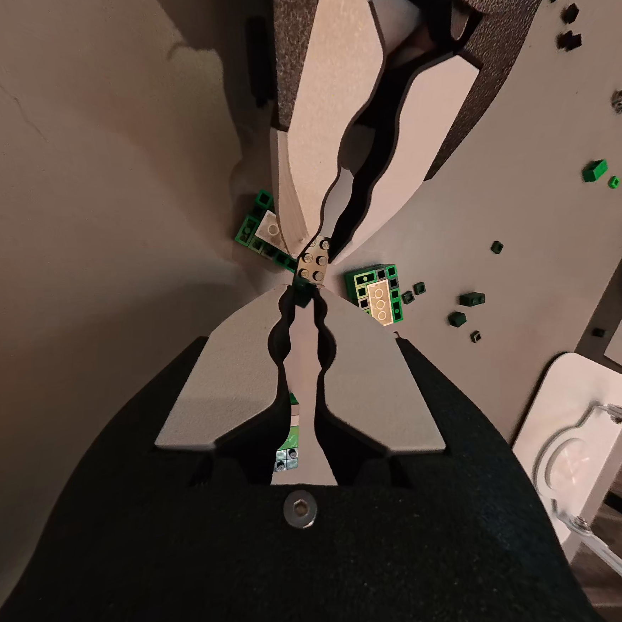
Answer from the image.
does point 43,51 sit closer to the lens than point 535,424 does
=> yep
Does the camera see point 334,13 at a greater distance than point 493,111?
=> nope
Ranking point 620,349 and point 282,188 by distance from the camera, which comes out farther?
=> point 620,349
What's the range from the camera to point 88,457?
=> 5.9cm
